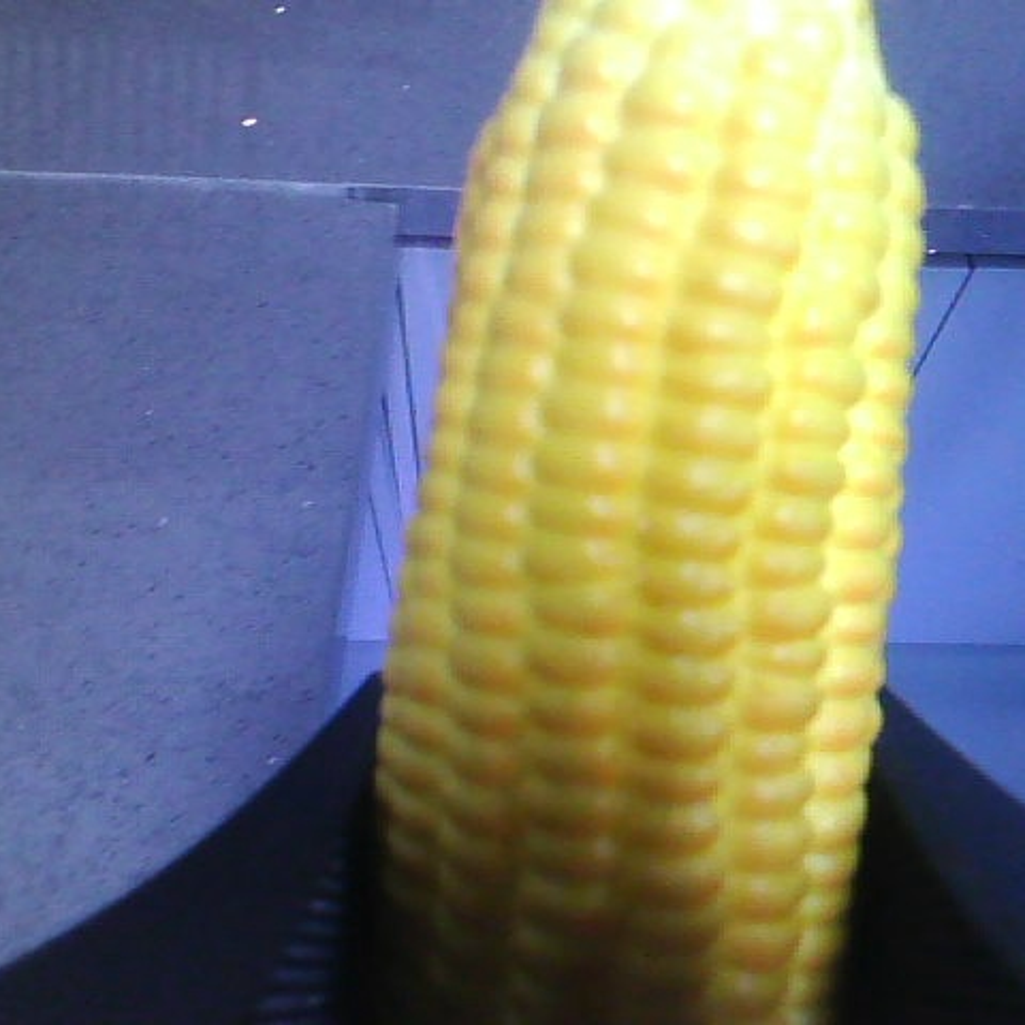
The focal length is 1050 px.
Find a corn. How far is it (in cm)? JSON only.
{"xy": [635, 673], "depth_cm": 8.2}
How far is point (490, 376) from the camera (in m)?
0.09
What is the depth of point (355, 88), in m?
0.69
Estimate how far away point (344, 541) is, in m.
0.51
